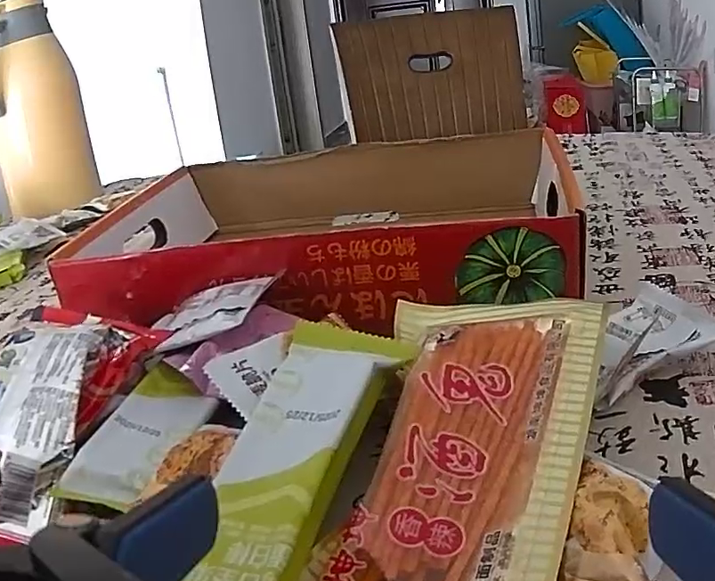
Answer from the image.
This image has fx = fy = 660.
Camera distance of the point at (x=60, y=195), in centimeters?
Answer:
Around 81.8 centimeters.
Which is closer: the point at (x=261, y=196), the point at (x=227, y=131)?
Answer:
The point at (x=261, y=196).
What's the depth to the point at (x=340, y=42), in centimeters?
Answer:
Around 130.1 centimeters.
is the point at (x=461, y=167) more distant from the lens than the point at (x=198, y=339)
(Y/N)
Answer:
Y.
Quick one: depth of the point at (x=388, y=282), in centimeters?
Answer:
Around 35.2 centimeters.
How far would I have to move to get from the point at (x=388, y=282) to the point at (x=340, y=42) in a straight line, in centimeters?
Answer:
Around 107.6 centimeters.
